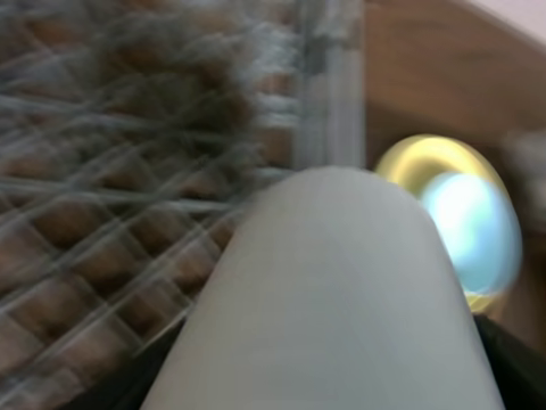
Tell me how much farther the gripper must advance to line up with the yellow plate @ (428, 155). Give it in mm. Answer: 317mm.
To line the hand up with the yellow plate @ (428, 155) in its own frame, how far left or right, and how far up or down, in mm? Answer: 110mm to the right, then 57mm down.
